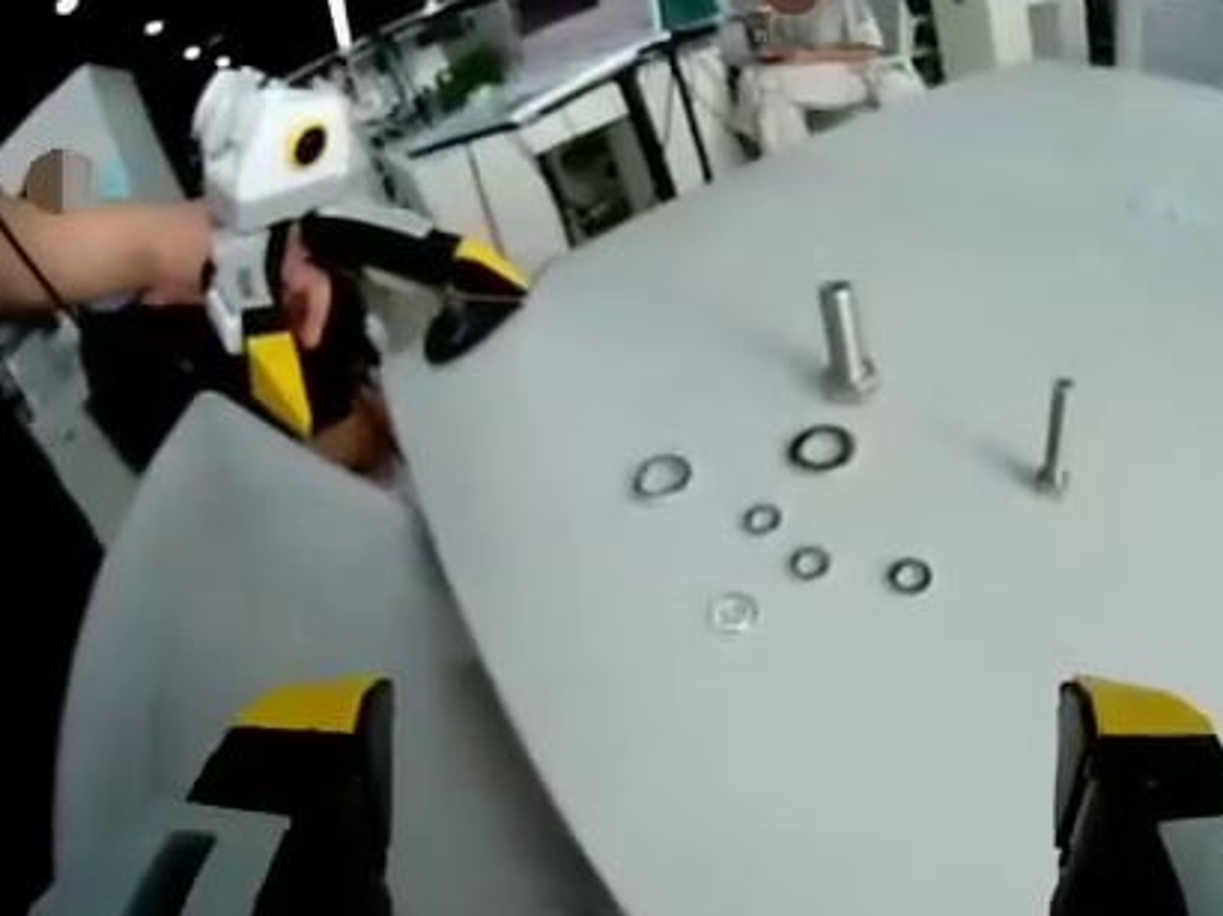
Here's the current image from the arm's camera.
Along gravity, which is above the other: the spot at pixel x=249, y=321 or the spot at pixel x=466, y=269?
spot at pixel x=249, y=321

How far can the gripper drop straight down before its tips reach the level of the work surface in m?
0.101

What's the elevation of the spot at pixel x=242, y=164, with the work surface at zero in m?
0.238

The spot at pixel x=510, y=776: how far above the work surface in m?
0.000

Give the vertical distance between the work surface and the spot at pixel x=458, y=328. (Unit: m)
0.023

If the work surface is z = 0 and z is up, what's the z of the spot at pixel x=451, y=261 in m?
0.132

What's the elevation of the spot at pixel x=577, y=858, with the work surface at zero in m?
0.000

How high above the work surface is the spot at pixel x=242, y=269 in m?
0.193

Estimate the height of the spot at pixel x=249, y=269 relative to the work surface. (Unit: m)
0.191

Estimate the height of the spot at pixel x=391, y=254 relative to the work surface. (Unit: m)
0.151

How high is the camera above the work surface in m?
0.223

